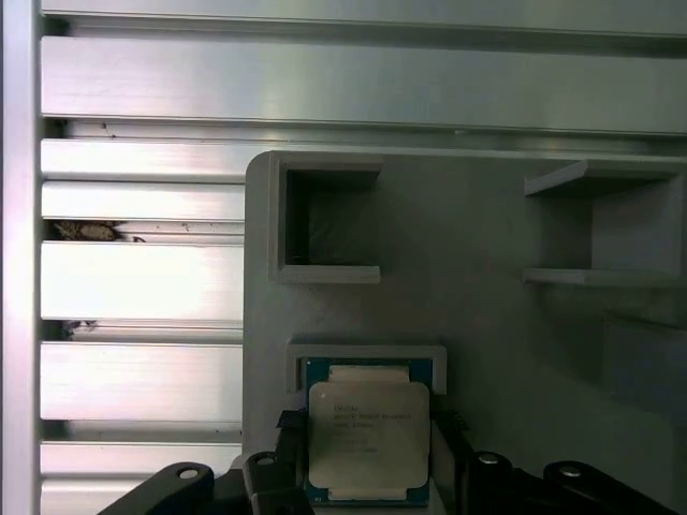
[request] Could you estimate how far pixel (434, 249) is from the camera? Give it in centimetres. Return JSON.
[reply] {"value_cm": 16}
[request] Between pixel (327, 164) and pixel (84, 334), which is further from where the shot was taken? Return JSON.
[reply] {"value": "pixel (84, 334)"}
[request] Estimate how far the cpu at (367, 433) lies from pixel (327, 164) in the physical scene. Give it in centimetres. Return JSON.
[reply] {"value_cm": 9}
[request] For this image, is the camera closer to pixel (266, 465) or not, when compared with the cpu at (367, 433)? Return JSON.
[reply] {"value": true}
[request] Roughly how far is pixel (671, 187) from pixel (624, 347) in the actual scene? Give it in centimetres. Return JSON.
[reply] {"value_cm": 6}
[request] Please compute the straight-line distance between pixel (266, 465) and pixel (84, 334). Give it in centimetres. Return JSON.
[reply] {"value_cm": 11}
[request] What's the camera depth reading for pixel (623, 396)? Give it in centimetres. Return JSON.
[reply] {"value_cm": 16}
